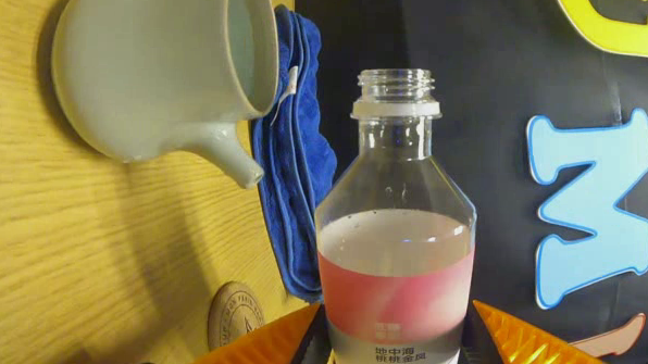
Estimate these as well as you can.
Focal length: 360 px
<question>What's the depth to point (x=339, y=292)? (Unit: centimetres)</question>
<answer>Roughly 11.0 cm</answer>
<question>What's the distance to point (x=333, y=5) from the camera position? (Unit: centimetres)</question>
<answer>Roughly 50.0 cm</answer>
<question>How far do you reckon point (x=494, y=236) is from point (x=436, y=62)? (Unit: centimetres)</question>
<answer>Roughly 32.5 cm</answer>
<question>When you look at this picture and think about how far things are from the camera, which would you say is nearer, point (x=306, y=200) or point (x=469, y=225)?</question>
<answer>Point (x=469, y=225)</answer>
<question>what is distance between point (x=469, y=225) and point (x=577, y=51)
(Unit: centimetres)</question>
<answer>Roughly 59.7 cm</answer>
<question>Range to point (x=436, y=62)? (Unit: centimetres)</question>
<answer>Roughly 48.9 cm</answer>
